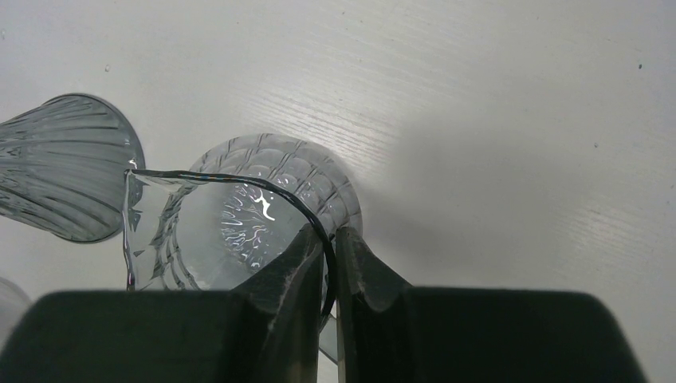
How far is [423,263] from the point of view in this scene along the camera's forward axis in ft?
0.68

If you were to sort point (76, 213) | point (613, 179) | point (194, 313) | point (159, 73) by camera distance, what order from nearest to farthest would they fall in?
point (194, 313)
point (613, 179)
point (159, 73)
point (76, 213)

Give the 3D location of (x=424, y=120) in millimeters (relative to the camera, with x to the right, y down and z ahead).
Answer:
(52, -41, 201)

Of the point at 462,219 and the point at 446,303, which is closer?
the point at 446,303

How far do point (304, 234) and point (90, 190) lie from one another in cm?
20.4

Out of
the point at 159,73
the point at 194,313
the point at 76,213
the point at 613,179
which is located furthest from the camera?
the point at 76,213

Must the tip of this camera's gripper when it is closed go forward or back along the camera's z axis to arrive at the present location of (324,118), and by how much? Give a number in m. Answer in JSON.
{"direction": "forward", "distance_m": 0.062}

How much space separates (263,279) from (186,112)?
0.18 metres

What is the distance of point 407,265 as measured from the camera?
211mm

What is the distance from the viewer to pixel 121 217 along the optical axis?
240 millimetres

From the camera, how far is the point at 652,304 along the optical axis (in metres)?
0.19

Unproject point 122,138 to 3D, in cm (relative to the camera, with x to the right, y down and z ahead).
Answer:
(-14.7, -3.6, 23.5)

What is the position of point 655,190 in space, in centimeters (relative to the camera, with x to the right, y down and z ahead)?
(17.2, 0.0, 18.3)

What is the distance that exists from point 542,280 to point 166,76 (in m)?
0.27

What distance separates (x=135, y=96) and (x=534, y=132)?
10.03 inches

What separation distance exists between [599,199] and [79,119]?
1.110 feet

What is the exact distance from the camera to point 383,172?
0.21 m

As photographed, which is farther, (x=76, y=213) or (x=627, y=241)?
(x=76, y=213)

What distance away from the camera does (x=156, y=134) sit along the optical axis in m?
0.23

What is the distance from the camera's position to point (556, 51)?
0.19 metres

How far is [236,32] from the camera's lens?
0.22m

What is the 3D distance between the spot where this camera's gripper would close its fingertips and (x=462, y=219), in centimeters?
9.4

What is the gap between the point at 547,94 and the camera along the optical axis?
188mm

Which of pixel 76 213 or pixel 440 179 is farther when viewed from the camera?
pixel 76 213

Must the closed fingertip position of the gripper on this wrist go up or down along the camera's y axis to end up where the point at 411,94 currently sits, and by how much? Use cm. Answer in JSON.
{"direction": "up", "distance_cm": 7.4}

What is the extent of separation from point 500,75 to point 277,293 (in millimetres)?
179

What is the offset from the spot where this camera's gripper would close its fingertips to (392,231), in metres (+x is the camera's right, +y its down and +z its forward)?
(0.037, 0.007, 0.061)
